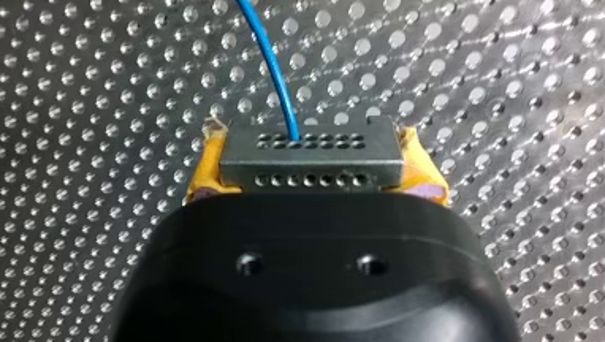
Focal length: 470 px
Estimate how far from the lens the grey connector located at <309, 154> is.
It's 11.5cm away.
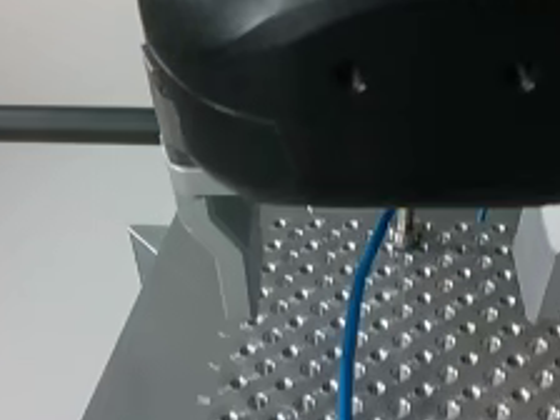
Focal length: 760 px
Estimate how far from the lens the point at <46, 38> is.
It's 181.3cm away.
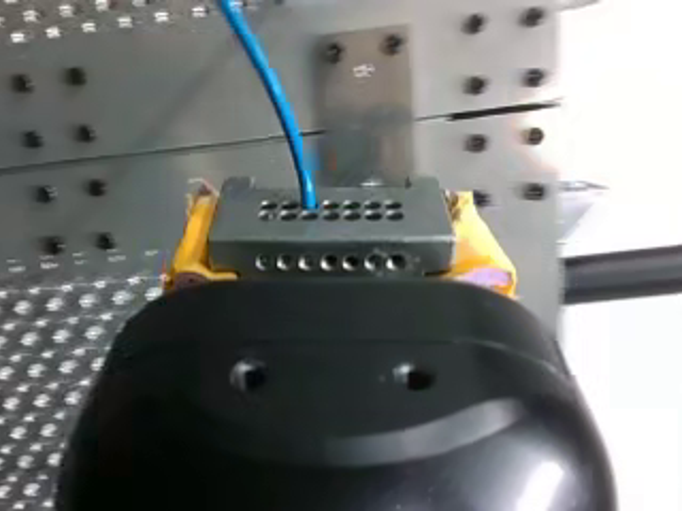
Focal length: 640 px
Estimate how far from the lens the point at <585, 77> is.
It's 36.5cm away.
